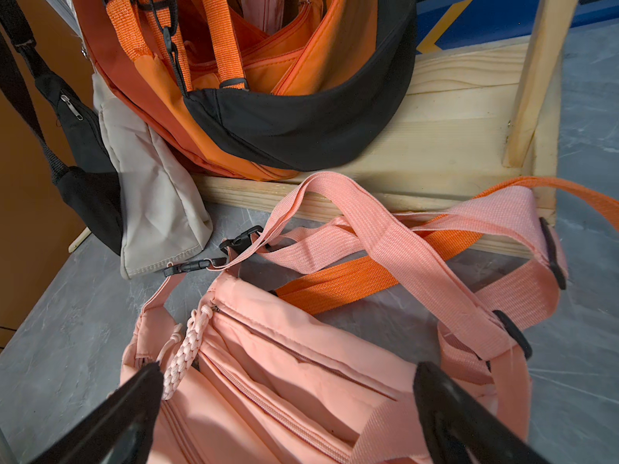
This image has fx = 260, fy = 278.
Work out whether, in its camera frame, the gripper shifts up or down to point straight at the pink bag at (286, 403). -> Down.
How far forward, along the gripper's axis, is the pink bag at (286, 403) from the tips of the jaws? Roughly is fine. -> 6 centimeters.
